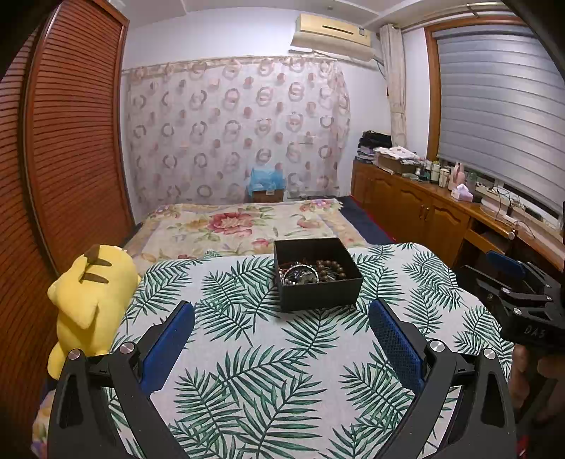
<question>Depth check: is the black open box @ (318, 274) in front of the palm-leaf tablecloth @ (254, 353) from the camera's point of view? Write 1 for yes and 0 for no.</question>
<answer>0</answer>
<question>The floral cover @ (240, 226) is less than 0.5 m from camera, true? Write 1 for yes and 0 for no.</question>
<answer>0</answer>
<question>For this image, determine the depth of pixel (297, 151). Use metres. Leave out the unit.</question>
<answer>2.099</answer>
